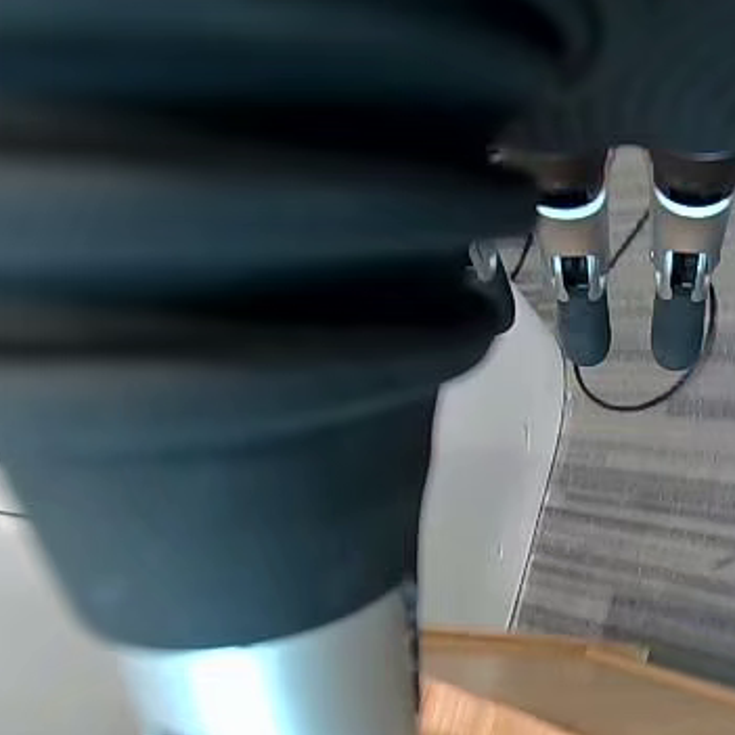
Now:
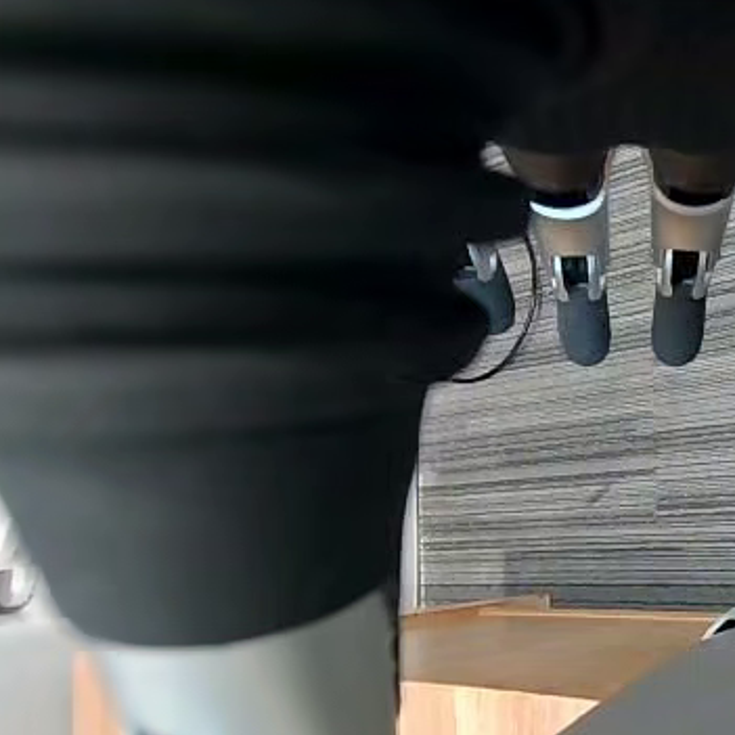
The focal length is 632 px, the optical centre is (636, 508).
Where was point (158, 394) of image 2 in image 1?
on the gripper
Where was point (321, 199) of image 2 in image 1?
on the gripper
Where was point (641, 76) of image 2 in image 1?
on the gripper
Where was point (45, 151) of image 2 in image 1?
on the gripper
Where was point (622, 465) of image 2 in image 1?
out of view
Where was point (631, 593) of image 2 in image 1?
out of view
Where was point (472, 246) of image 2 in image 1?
on the gripper
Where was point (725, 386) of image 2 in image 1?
out of view
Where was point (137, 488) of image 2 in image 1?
on the gripper
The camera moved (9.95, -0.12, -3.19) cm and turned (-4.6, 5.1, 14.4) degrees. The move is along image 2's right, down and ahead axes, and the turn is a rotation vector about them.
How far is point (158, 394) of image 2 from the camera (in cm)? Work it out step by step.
Same point in image 1: it moves with the camera, so can't triangulate
Depth ~ 4.4 cm
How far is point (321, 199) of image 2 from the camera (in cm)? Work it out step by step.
Same point in image 1: it moves with the camera, so can't triangulate
Depth ~ 4.5 cm
